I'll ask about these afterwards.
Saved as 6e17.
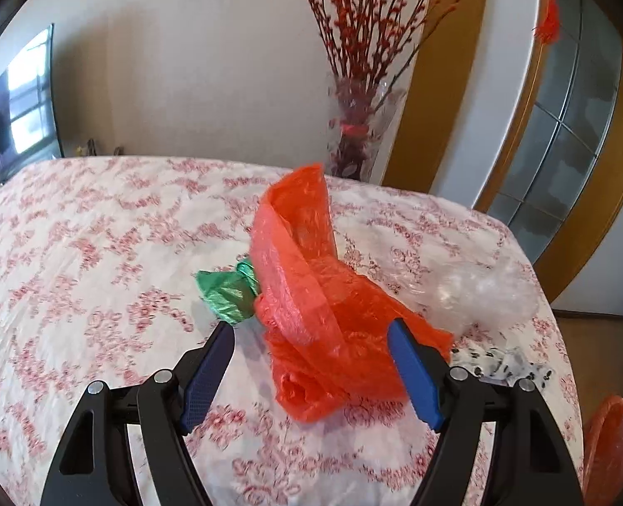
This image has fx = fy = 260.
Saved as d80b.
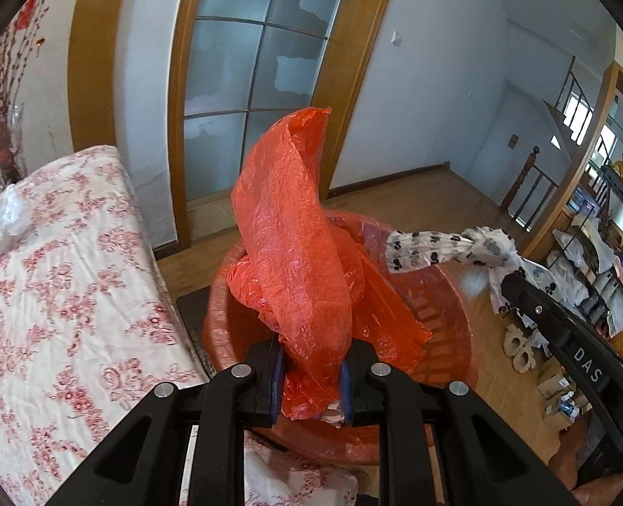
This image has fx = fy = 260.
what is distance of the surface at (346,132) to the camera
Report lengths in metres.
1.44 metres
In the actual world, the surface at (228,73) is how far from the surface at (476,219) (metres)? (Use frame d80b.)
2.73 metres
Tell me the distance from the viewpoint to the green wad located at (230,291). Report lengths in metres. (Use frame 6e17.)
0.16 metres
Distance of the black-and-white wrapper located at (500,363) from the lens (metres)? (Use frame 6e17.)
0.15 metres
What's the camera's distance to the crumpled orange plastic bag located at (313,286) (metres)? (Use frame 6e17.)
0.12 metres
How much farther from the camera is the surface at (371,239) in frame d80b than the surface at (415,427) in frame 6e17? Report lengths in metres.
0.21 metres
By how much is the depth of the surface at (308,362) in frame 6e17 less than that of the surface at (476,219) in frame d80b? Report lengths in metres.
2.32 metres
